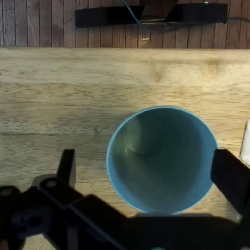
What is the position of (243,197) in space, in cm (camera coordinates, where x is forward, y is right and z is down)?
(13.3, 5.8, 3.6)

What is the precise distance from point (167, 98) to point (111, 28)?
3.076 feet

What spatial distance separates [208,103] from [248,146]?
75 millimetres

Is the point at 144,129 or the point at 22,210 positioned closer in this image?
the point at 22,210

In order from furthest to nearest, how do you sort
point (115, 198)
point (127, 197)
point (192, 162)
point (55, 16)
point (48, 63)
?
point (55, 16), point (115, 198), point (48, 63), point (192, 162), point (127, 197)

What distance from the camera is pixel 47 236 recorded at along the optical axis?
11.1 centimetres

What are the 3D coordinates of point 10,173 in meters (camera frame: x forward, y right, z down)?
(0.325, -0.153, 0.065)

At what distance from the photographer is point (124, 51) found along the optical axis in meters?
0.316

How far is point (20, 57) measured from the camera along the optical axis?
1.002 ft

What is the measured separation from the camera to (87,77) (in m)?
0.314

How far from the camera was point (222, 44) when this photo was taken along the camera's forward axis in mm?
1210

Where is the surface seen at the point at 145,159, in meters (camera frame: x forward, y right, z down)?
(0.323, 0.025, 0.044)

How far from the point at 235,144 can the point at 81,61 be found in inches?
8.66

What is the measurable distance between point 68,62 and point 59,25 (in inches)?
37.97

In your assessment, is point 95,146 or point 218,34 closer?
point 95,146

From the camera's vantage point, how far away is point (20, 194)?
0.347 feet

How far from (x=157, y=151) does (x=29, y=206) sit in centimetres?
23.5

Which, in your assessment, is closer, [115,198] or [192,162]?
[192,162]

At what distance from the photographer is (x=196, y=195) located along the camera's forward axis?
0.215m

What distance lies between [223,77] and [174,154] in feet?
0.382

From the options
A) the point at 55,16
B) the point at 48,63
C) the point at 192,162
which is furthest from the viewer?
the point at 55,16

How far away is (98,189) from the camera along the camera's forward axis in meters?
0.337

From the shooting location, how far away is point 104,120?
32.4cm
